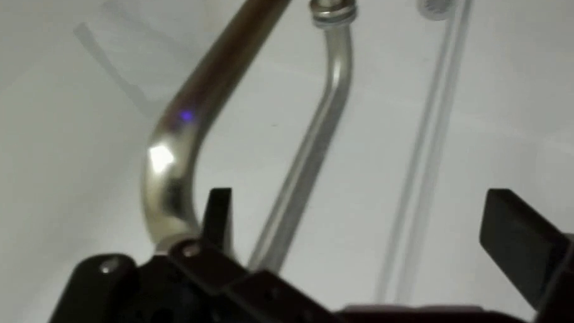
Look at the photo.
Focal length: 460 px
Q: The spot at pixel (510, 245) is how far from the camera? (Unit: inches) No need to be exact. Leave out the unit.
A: 6
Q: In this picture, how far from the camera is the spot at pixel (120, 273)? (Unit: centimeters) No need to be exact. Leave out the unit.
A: 10
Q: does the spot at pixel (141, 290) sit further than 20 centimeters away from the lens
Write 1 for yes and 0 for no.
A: 0
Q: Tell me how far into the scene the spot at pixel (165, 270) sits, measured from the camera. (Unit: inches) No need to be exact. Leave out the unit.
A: 4
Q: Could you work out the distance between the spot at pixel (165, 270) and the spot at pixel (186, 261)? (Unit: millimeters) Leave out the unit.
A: 7
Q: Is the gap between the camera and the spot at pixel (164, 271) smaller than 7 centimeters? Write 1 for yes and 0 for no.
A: 0
